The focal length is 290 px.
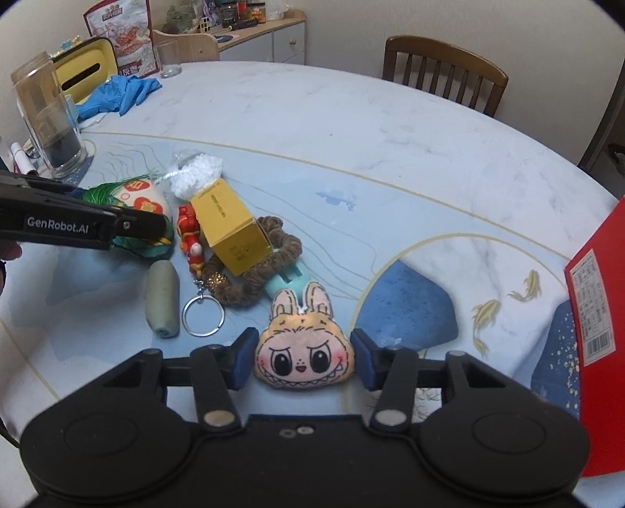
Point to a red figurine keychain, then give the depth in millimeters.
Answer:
(190, 235), 189 millimeters

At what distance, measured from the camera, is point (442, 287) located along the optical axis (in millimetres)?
201

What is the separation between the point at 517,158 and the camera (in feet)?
1.05

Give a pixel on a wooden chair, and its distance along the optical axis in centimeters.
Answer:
(447, 53), 71.9 centimeters

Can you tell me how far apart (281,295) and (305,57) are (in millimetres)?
1212

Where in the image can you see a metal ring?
[203, 315]

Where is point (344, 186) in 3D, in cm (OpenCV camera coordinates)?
(3.5, -7.4, 26.0)

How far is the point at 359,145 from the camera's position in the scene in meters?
0.30

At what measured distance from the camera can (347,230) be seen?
22.9cm

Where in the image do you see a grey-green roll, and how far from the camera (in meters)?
(162, 301), 0.167 meters

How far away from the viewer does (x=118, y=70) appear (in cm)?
44.1

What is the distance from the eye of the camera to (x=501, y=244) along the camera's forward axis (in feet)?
0.74

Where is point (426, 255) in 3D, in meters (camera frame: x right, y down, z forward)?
(0.095, -0.009, 0.217)

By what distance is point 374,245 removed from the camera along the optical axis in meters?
0.22

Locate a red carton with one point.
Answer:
(598,344)

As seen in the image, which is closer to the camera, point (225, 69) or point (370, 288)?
point (370, 288)

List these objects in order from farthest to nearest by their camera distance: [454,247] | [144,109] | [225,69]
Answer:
[225,69] → [144,109] → [454,247]

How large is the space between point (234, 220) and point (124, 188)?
0.11 meters

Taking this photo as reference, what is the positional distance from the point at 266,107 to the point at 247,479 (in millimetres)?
405

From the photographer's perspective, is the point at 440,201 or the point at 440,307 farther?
the point at 440,201

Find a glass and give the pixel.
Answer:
[168, 59]

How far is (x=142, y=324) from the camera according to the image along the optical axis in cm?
17.8

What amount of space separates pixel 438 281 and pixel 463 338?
0.05 metres
